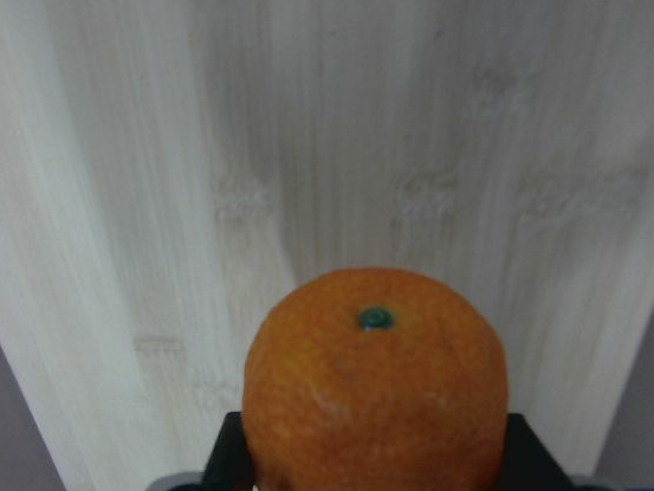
How far off is point [129, 406] from point [86, 490] (millimetres)? Just the number. -> 66
Quick check: how far is point [550, 109] from point [642, 460] (millimetres)? Just the number. -> 179
Pick the nearer of point [211, 324] and point [550, 109]. -> point [550, 109]
